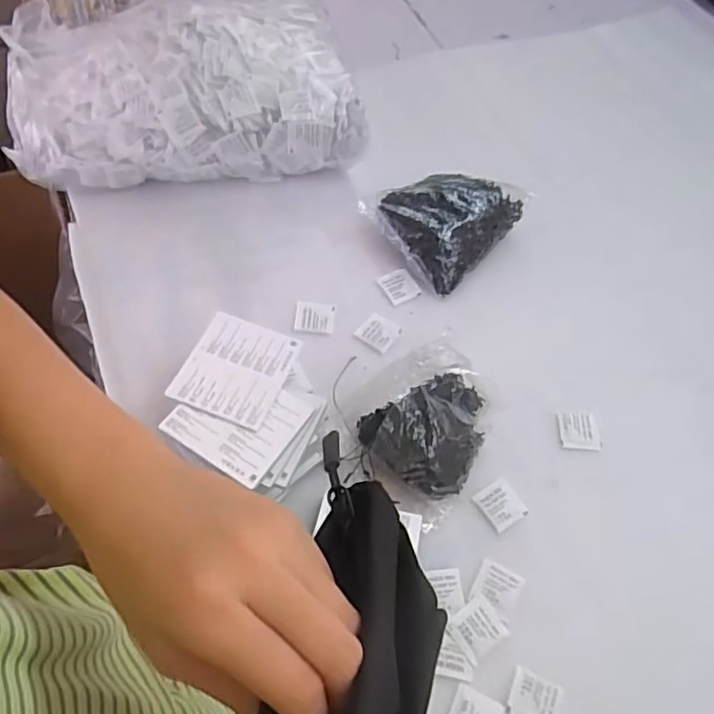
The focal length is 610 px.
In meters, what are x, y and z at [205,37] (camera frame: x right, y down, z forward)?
(-0.184, -0.387, 0.740)

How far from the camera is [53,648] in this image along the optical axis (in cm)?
25.3

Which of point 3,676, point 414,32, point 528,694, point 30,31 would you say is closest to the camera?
point 3,676

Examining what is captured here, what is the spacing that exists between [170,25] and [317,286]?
1.210ft

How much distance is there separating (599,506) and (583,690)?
16.4 cm

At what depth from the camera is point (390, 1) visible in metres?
1.183

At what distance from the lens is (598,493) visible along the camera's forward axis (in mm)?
594

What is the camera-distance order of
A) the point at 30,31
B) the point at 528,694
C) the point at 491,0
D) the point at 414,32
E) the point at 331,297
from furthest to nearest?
the point at 491,0
the point at 414,32
the point at 30,31
the point at 331,297
the point at 528,694

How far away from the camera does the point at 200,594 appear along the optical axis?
0.192m

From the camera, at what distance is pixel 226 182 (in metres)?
0.769

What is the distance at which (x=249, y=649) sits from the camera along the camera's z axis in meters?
0.191

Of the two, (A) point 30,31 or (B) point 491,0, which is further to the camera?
(B) point 491,0

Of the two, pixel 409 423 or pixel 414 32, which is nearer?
pixel 409 423

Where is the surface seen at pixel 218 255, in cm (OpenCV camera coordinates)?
(-16.3, -11.9, 71.8)

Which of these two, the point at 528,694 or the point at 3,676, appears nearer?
the point at 3,676

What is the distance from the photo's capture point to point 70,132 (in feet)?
2.347

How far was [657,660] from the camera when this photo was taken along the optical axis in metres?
0.516

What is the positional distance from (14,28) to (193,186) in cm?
32.2

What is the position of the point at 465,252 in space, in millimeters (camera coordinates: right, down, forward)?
(125, -119, 701)

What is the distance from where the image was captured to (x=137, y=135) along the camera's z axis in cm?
70.1

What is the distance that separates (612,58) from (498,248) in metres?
0.544

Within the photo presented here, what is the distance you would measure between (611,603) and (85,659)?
444 mm

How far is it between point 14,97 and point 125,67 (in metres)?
0.172
